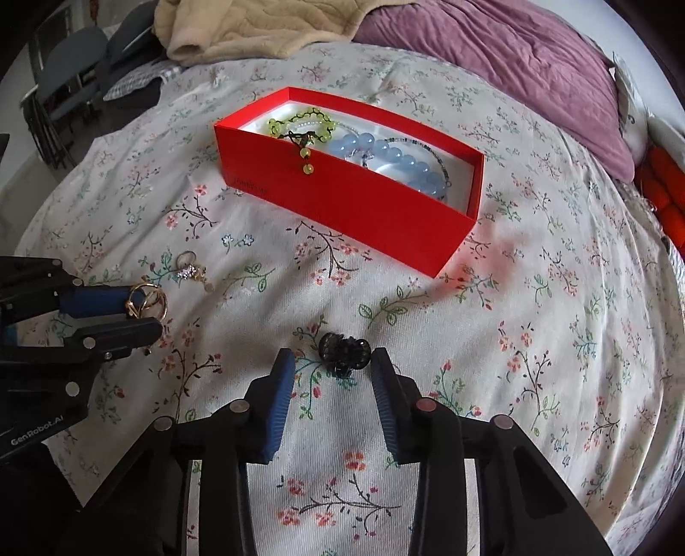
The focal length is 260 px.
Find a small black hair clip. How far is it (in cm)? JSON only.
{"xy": [343, 356], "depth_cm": 12.8}
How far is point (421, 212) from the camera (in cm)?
13.1
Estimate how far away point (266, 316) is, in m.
0.145
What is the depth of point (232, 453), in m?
0.056
